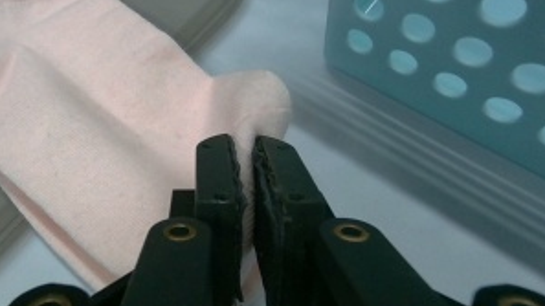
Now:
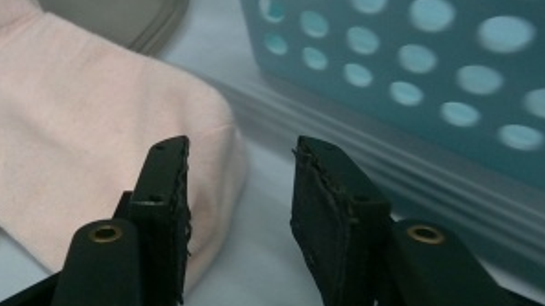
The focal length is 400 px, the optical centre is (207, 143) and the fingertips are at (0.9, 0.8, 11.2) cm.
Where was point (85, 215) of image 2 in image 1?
[137, 198]
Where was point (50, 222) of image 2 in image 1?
[97, 203]
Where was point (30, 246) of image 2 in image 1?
[73, 231]
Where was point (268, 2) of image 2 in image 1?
out of view
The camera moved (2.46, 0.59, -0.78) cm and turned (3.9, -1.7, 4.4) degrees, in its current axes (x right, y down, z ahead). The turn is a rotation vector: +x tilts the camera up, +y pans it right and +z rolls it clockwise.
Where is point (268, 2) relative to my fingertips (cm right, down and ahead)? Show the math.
Same point in image 1: out of view, so can't triangulate
Estimated depth ≈ 12.2 cm
Right of the camera = (x - centre x) * depth / focal length = (268 - 207) * 12.2 / 400 = 1.9 cm
Down from the camera = (y - centre y) * depth / focal length = (2 - 143) * 12.2 / 400 = -4.3 cm
Offset = (right, down, depth) - fingertips = (1.9, -4.3, 12.2) - (0.9, 0.8, 11.2) = (1.0, -5.1, 1.0) cm
Between the fingers? no
